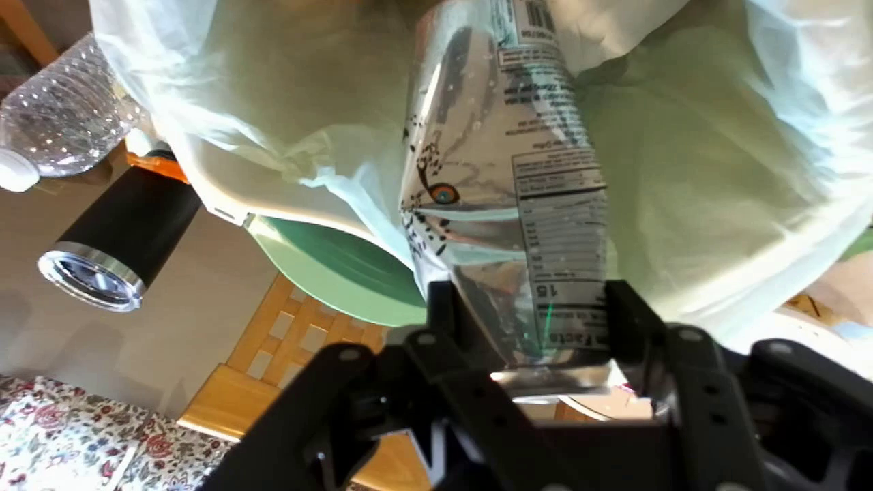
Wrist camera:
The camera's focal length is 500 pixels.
The black tumbler at (125, 234) — depth?
A. 125.6 centimetres
B. 77.2 centimetres
C. 47.5 centimetres
D. 29.2 centimetres
C
How much length does the black tumbler at (125, 234) have?
A. 45.8 centimetres
B. 14.8 centimetres
C. 26.0 centimetres
D. 8.4 centimetres
B
